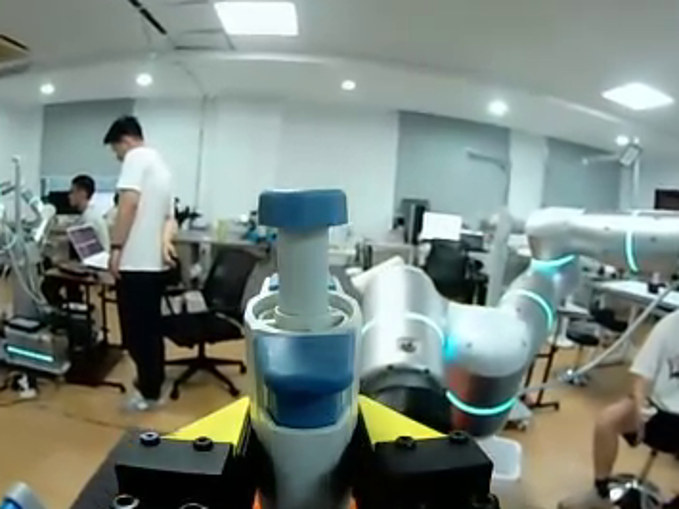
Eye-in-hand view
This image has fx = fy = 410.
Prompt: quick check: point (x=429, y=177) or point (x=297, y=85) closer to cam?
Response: point (x=297, y=85)

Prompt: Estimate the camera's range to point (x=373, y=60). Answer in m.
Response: about 3.51 metres

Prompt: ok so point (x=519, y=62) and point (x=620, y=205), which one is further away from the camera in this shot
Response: point (x=620, y=205)

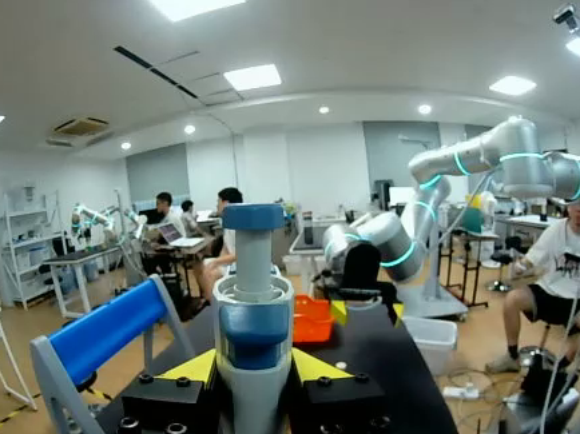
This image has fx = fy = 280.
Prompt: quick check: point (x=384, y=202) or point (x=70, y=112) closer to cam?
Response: point (x=70, y=112)

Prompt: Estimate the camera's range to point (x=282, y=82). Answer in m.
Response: about 3.46 metres

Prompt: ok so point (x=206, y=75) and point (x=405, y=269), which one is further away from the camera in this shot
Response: point (x=206, y=75)

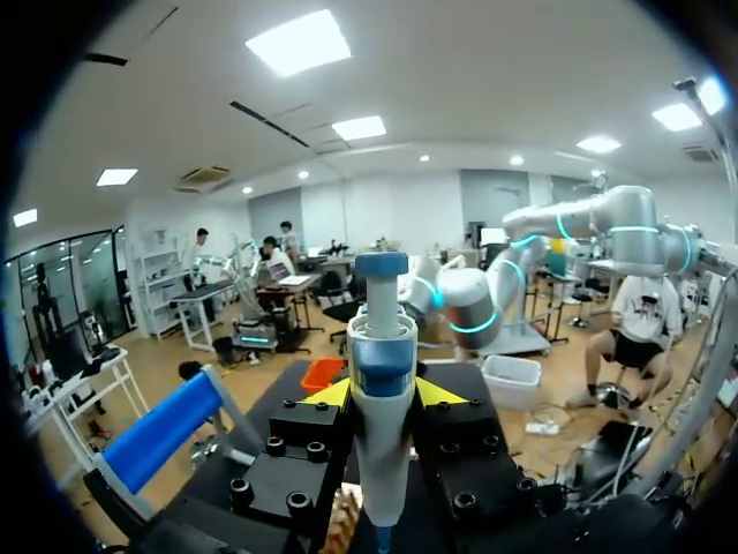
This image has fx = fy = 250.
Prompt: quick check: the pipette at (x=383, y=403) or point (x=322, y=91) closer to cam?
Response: the pipette at (x=383, y=403)

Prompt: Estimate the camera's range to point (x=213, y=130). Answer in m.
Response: about 1.80 metres

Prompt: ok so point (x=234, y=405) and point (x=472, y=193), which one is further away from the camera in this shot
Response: point (x=472, y=193)

